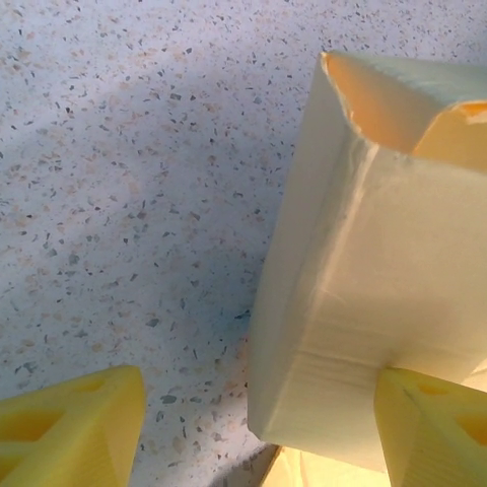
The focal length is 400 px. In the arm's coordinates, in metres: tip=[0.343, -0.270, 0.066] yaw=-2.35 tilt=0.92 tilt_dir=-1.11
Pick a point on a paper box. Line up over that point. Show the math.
Paper box: at (417, 264)
Going straight down, the gripper lands at: (201, 392)
Error right in the image ≈ 0.017 m
Error up in the image ≈ 0.021 m
Image right, in the arm's axes = (cos(yaw), sin(yaw)) = (cos(-2.35), sin(-2.35)) = (-0.703, -0.711)
Image up, in the arm's axes = (-sin(yaw), cos(yaw)) = (0.711, -0.703)
Move = error right · image right + error up · image up = 0.017 · (-0.703, -0.711) + 0.021 · (0.711, -0.703) = (0.003, -0.027) m
Target = tip + move = (0.343, -0.270) + (0.003, -0.027) = (0.346, -0.297) m
Distance to move = √(0.003² + (-0.027)²) = 0.027 m
Lined up to begin with (within 0.02 m)? 0.027 ≥ 0.02, so no
